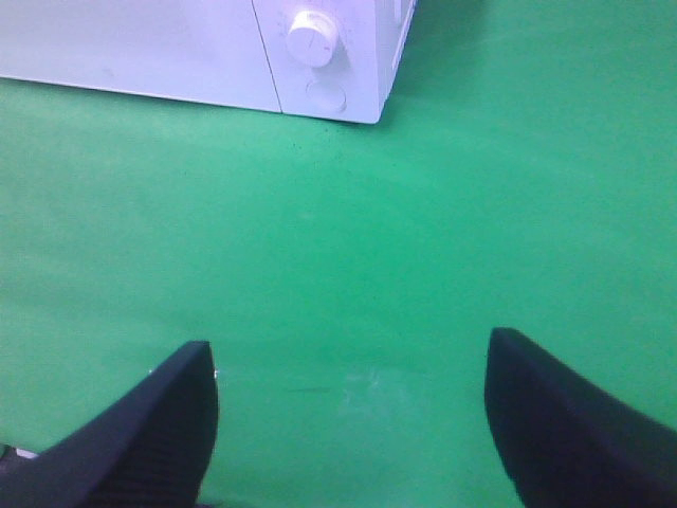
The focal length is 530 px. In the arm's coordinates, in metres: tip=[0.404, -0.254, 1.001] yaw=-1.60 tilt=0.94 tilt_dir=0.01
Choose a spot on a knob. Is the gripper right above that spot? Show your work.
Knob: at (313, 32)
Where the gripper would land: (350, 506)
Error right in the picture ≈ -0.018 m
Error up in the picture ≈ 0.287 m
Picture right, in the arm's axes = (cos(yaw), sin(yaw)) = (cos(-1.60), sin(-1.60)) = (-0.029, -1.000)
Picture up, in the arm's axes = (-sin(yaw), cos(yaw)) = (1.000, -0.029)
Move = error right × picture right + error up × picture up = -0.018 × (-0.029, -1.000) + 0.287 × (1.000, -0.029) = (0.288, 0.010) m
New position = tip + move = (0.404, -0.254) + (0.288, 0.010) = (0.692, -0.244) m
Length of the move = √(0.288² + 0.010²) = 0.288 m
Lined up (within 0.02 m)? 0.288 ≥ 0.02, so no
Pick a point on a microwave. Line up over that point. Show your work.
Microwave: at (321, 58)
Where the gripper would land: (350, 506)
Error right in the picture ≈ -0.014 m
Error up in the picture ≈ 0.285 m
Picture right, in the arm's axes = (cos(yaw), sin(yaw)) = (cos(-1.60), sin(-1.60)) = (-0.029, -1.000)
Picture up, in the arm's axes = (-sin(yaw), cos(yaw)) = (1.000, -0.029)
Move = error right × picture right + error up × picture up = -0.014 × (-0.029, -1.000) + 0.285 × (1.000, -0.029) = (0.285, 0.006) m
New position = tip + move = (0.404, -0.254) + (0.285, 0.006) = (0.689, -0.248) m
Length of the move = √(0.285² + 0.006²) = 0.285 m
Already lined up (within 0.02 m)? 0.285 ≥ 0.02, so no
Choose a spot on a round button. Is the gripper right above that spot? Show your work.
Round button: at (325, 94)
Where the gripper would land: (350, 506)
Error right in the picture ≈ -0.014 m
Error up in the picture ≈ 0.304 m
Picture right, in the arm's axes = (cos(yaw), sin(yaw)) = (cos(-1.60), sin(-1.60)) = (-0.029, -1.000)
Picture up, in the arm's axes = (-sin(yaw), cos(yaw)) = (1.000, -0.029)
Move = error right × picture right + error up × picture up = -0.014 × (-0.029, -1.000) + 0.304 × (1.000, -0.029) = (0.304, 0.005) m
New position = tip + move = (0.404, -0.254) + (0.304, 0.005) = (0.708, -0.249) m
Length of the move = √(0.304² + 0.005²) = 0.304 m
Lined up (within 0.02 m)? 0.304 ≥ 0.02, so no
